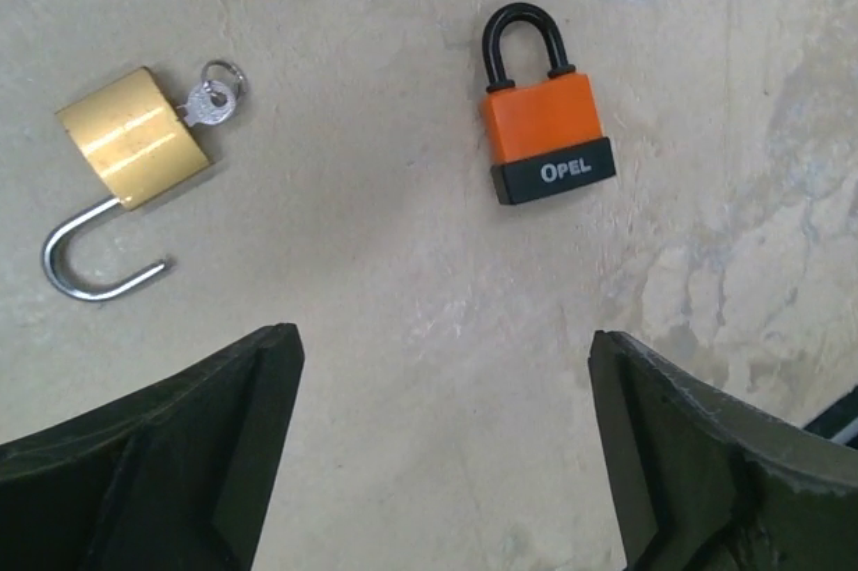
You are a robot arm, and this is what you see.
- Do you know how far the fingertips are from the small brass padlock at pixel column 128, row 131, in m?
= 0.124
